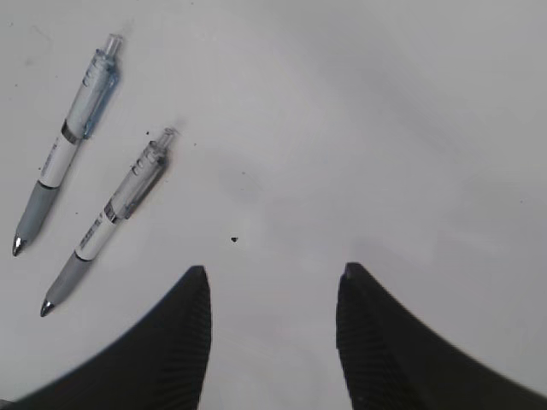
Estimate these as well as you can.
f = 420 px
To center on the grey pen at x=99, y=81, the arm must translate left.
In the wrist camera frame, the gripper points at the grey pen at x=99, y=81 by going up.
